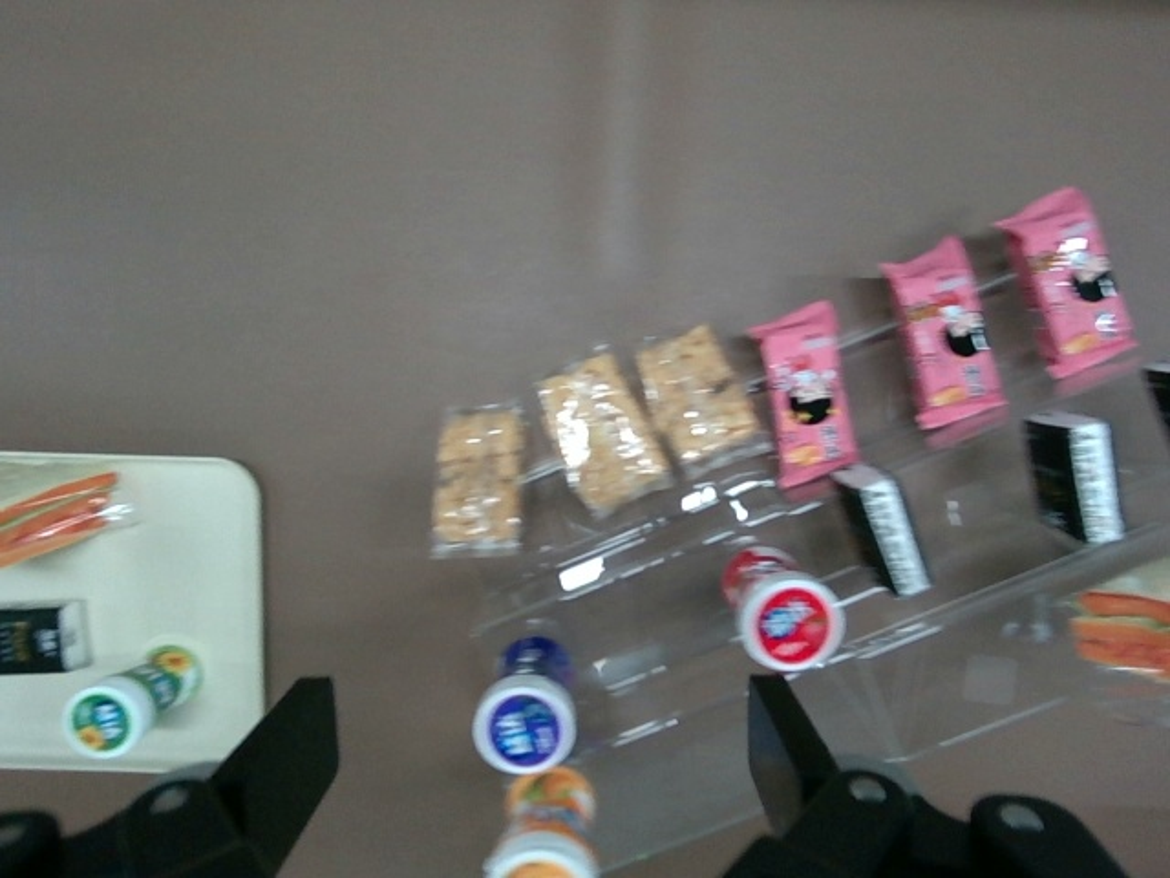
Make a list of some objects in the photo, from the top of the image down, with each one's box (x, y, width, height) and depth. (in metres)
- pink snack packet: [994, 187, 143, 192], 0.475 m
- pink snack packet: [881, 236, 124, 194], 0.478 m
- clear acrylic display stand: [472, 274, 698, 595], 0.570 m
- pink snack packet: [750, 302, 107, 186], 0.489 m
- packaged sandwich: [636, 324, 130, 150], 0.515 m
- packaged sandwich: [537, 349, 134, 167], 0.518 m
- packaged sandwich: [433, 406, 92, 150], 0.511 m
- white tray: [0, 452, 265, 320], 0.573 m
- packaged sandwich: [0, 461, 132, 106], 0.521 m
- packaged sandwich: [1071, 558, 99, 122], 0.384 m
- blue labeled bottle: [473, 635, 105, 139], 0.402 m

